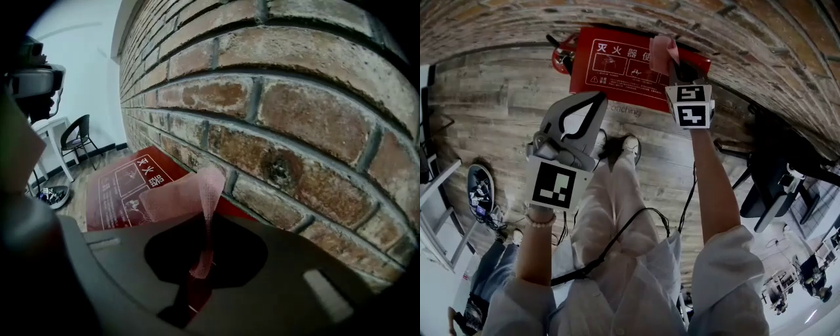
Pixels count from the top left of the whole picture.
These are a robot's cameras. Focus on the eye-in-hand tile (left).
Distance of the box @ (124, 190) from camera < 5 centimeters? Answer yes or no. no
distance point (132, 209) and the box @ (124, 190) 4.4 centimeters
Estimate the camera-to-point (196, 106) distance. 13.8 centimeters
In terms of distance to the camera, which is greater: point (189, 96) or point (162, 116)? point (162, 116)
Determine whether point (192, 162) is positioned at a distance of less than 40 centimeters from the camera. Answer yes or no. yes
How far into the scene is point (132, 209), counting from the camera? 10.9 centimeters
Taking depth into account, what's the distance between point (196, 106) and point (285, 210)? 18.9 centimeters
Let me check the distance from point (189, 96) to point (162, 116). 11.7 centimeters
